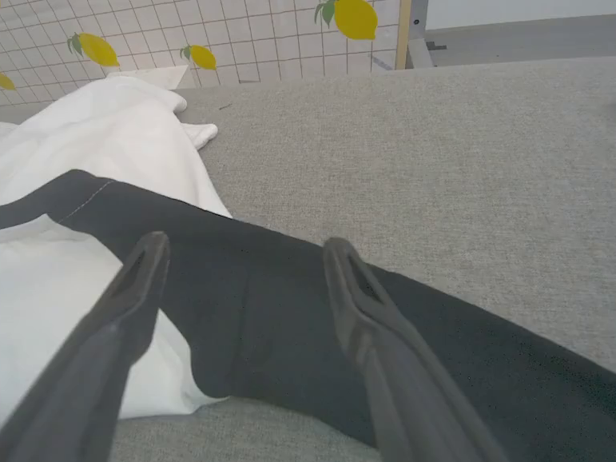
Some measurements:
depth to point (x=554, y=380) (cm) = 16.9
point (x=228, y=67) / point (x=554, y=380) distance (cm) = 81.4
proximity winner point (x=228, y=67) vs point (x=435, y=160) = point (x=435, y=160)
